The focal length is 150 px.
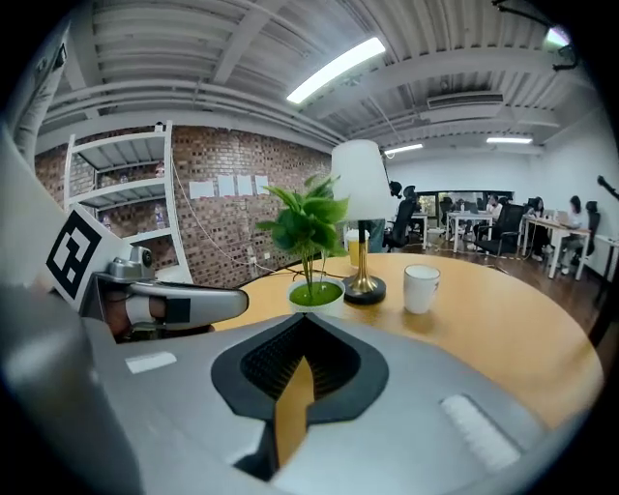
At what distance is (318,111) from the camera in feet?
6.806

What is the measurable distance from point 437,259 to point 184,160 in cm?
255.0

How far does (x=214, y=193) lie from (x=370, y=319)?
2.173 m

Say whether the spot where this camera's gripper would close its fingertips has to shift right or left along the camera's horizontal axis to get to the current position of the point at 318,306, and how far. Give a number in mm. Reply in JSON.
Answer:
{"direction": "right", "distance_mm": 27}

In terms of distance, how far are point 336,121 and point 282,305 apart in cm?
383.0

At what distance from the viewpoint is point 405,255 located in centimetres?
61.8

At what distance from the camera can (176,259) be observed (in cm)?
149.5

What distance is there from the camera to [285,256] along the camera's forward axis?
2669 millimetres

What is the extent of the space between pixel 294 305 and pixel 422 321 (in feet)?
0.893

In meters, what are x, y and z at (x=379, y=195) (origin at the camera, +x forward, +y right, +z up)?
(0.265, 0.145, 0.093)

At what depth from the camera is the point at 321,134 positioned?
2583 mm

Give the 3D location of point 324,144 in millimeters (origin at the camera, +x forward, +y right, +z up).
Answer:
(3147, 458, 2367)

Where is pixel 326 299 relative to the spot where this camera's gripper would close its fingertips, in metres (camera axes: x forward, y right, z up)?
(0.152, 0.045, -0.049)

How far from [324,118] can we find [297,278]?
11.548 ft

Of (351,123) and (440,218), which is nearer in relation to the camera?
(351,123)

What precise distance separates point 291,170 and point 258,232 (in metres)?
1.324

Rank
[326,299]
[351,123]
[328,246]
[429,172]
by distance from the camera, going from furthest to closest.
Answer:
[429,172] → [351,123] → [326,299] → [328,246]

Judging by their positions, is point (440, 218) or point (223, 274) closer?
point (223, 274)

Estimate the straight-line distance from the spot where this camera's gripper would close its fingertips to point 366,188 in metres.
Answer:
0.258

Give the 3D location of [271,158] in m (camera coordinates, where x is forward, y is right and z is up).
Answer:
(2.288, -0.579, 1.453)

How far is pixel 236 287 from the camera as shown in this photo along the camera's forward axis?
2072mm

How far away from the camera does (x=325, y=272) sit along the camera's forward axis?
22.72 inches

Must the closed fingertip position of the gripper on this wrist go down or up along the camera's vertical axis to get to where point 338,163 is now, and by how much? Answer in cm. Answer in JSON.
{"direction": "up", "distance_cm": 22.0}

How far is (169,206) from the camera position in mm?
946

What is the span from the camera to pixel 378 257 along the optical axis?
0.649 metres

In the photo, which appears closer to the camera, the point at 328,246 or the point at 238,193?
the point at 328,246

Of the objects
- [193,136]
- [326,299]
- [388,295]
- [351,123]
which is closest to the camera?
[326,299]
